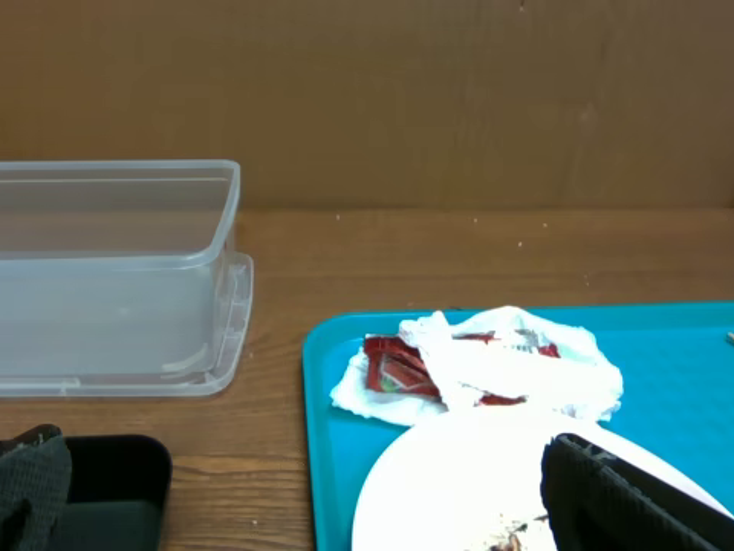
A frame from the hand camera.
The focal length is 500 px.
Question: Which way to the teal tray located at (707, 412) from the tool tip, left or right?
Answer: Right

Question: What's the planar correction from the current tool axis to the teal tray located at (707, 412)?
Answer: Right by 10.3 inches, then down by 5.9 inches

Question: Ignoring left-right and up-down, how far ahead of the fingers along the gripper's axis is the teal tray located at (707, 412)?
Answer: 7.1 inches

